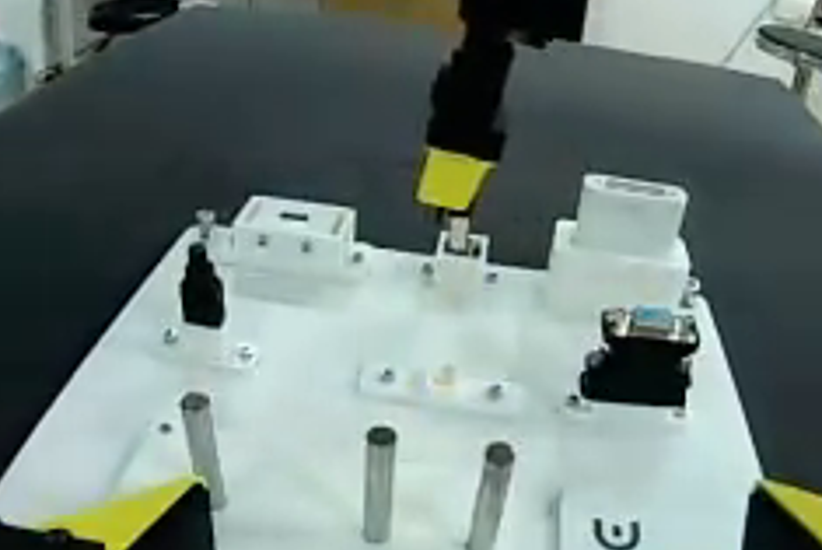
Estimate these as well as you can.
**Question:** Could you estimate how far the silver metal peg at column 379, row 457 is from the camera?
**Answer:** Roughly 18.1 cm from the viewpoint.

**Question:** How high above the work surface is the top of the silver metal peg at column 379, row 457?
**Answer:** Its top is 4.5 cm up.

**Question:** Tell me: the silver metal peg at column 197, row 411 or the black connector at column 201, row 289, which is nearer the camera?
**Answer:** It's the silver metal peg.

